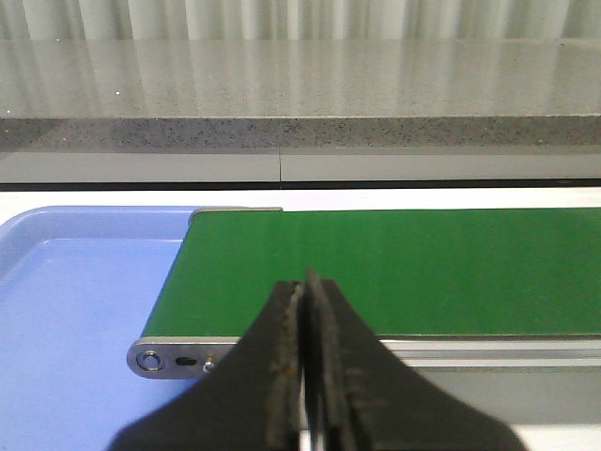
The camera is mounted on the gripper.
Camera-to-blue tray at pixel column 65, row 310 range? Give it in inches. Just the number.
15.0

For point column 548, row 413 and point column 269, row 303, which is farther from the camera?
point column 548, row 413

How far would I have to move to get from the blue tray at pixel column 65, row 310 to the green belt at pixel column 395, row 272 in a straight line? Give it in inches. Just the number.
10.6

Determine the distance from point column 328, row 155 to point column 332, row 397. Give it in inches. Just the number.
19.9

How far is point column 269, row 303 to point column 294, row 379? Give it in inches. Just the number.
1.2

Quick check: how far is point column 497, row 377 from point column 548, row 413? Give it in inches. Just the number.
2.2

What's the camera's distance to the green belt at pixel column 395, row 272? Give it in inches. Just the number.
12.2

